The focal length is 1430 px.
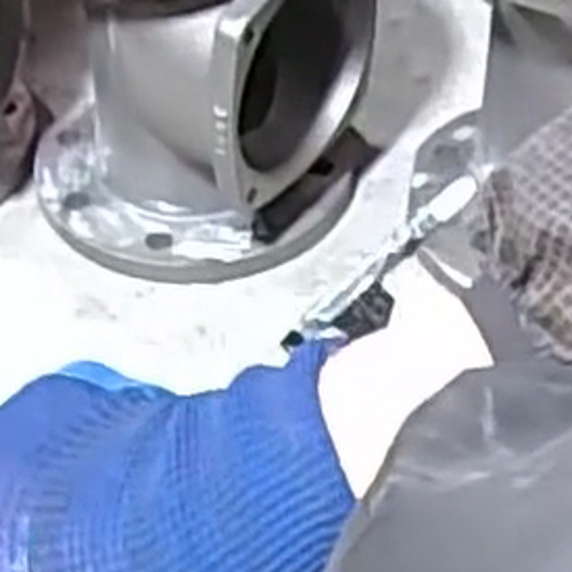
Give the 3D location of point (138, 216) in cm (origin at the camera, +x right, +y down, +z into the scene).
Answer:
(-9.5, -4.5, 92.3)

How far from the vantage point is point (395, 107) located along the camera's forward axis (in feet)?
3.459

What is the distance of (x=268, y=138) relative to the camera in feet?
2.998

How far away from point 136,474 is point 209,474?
19mm

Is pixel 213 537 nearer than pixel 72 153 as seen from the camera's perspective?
Yes

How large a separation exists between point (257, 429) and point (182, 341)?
555 mm

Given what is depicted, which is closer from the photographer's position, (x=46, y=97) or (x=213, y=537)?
(x=213, y=537)

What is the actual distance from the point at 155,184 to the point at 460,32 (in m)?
0.315

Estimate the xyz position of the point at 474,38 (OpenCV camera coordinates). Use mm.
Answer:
(142, -187, 1080)

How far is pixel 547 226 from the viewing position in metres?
0.317

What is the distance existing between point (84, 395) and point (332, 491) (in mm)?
78

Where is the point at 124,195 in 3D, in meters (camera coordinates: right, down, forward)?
(-0.107, -0.060, 0.937)

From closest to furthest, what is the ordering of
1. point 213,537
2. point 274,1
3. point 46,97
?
1. point 213,537
2. point 274,1
3. point 46,97

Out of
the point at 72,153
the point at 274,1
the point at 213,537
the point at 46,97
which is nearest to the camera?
the point at 213,537

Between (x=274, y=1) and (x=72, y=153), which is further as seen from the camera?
(x=72, y=153)

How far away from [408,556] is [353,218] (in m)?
0.736

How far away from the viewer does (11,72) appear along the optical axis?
0.983 m

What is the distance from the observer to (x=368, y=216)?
3.183 feet

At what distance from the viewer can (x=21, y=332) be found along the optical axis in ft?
2.824

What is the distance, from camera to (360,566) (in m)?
0.240

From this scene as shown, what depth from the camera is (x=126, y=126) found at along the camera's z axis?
0.886 meters

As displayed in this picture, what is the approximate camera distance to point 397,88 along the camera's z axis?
1.058m

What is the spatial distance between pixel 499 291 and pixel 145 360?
0.558 metres
